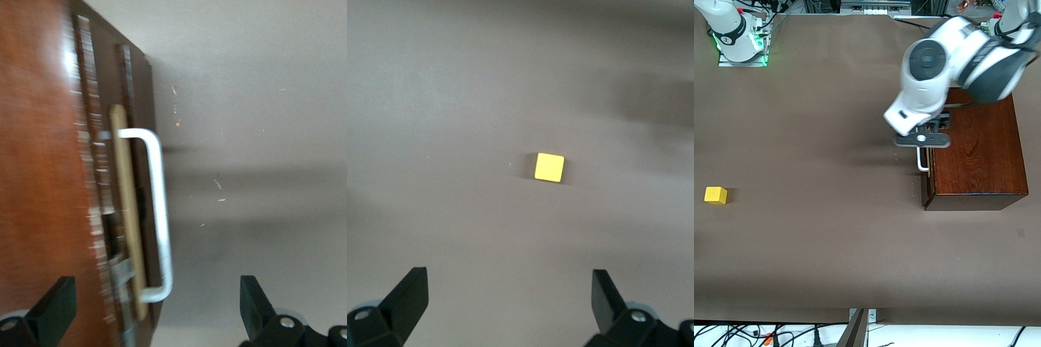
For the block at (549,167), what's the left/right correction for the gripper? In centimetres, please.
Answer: 5.0 cm to the right, approximately.
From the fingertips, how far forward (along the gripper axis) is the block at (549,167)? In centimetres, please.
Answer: 37.8 cm in the pointing direction.
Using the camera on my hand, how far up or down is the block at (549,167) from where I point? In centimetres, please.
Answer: It's 3.0 cm up.
